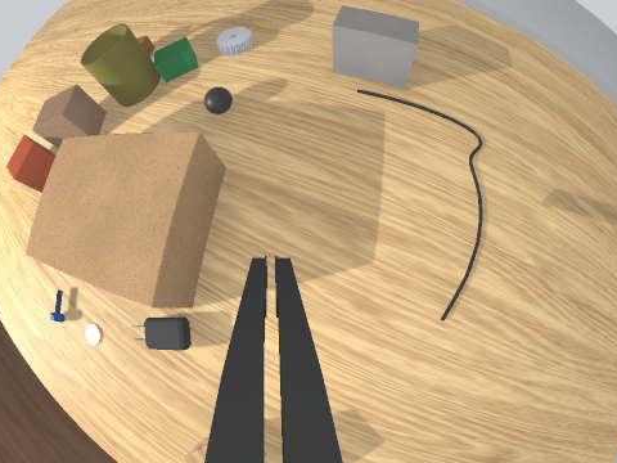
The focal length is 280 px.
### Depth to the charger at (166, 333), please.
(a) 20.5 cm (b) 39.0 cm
a

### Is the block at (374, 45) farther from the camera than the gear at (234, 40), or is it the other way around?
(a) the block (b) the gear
b

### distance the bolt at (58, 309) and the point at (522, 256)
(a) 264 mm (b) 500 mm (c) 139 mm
b

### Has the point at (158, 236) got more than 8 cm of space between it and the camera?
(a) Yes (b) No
a

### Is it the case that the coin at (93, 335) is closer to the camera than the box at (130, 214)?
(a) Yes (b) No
b

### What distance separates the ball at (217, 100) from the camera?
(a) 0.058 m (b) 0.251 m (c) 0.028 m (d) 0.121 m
b

